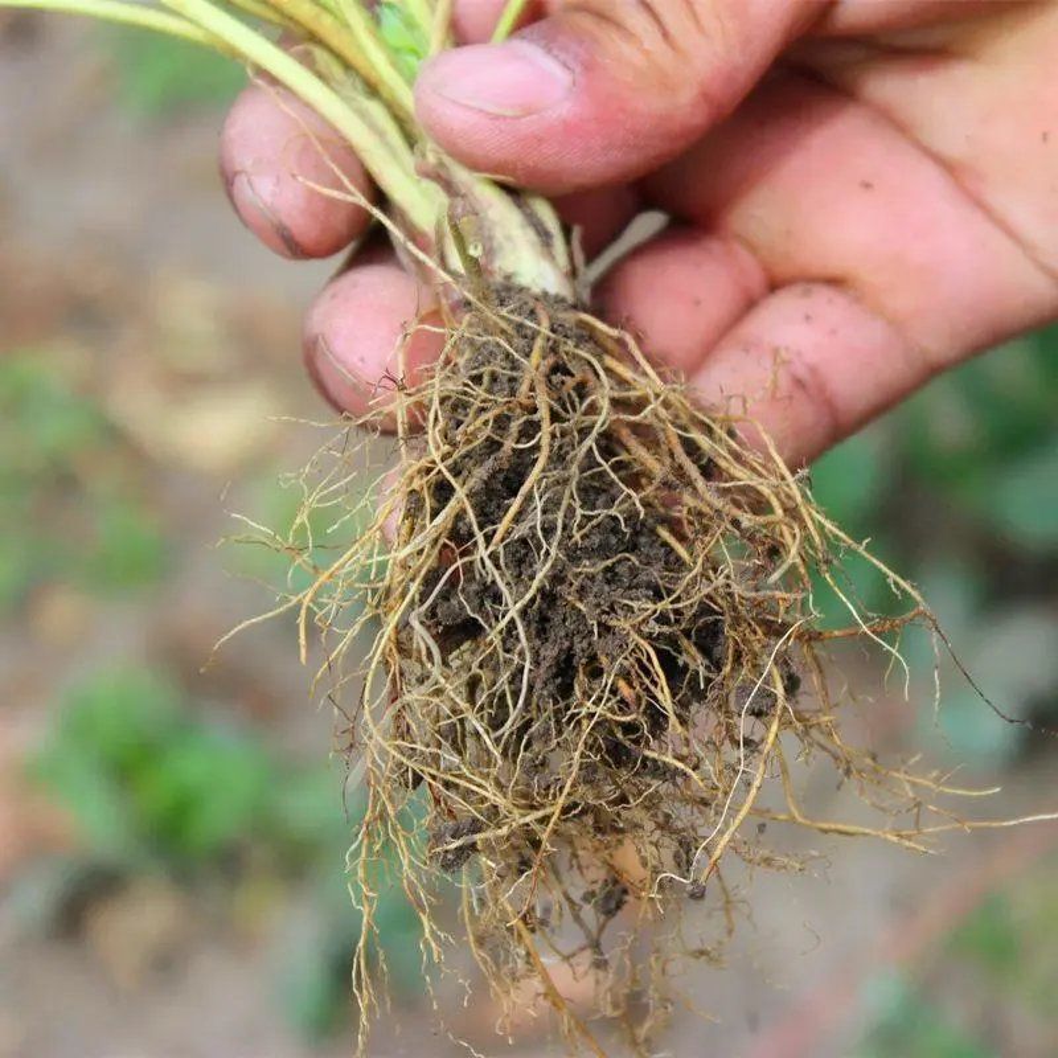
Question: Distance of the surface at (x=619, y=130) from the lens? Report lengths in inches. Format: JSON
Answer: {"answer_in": 9.5}

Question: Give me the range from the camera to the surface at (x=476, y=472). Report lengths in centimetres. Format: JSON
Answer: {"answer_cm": 22.8}

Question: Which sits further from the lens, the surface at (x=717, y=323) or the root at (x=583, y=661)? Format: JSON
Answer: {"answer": "surface at (x=717, y=323)"}

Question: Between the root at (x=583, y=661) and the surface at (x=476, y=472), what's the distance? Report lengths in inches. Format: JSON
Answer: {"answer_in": 1.0}

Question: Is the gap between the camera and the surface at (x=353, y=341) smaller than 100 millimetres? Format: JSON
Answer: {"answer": false}

